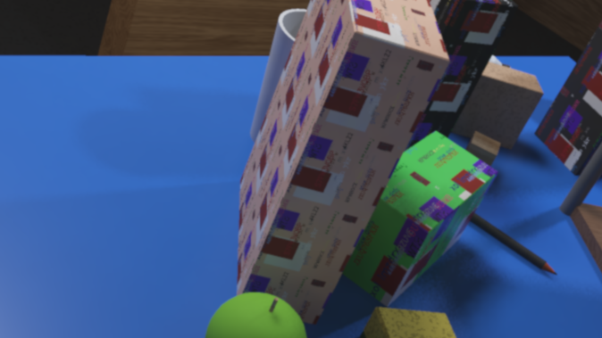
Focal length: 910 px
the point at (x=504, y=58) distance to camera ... 111.1 centimeters.
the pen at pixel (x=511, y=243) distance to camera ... 77.7 centimeters.
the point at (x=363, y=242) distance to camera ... 65.6 centimeters.
